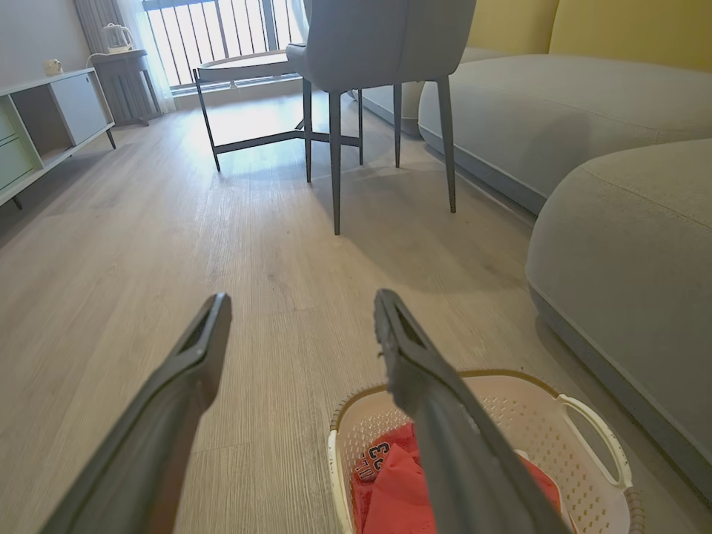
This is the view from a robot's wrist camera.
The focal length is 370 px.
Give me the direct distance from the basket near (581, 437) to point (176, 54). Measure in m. Somewhere around 3.983 metres.
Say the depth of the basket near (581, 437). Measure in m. It's roughly 0.444 metres from the lens.
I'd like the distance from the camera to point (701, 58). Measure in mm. Depth: 1229 millimetres.
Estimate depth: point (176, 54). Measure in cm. 314.1 centimetres from the camera.
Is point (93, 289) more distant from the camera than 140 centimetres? No
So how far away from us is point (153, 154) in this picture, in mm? Point (153, 154) sits about 2035 millimetres away.
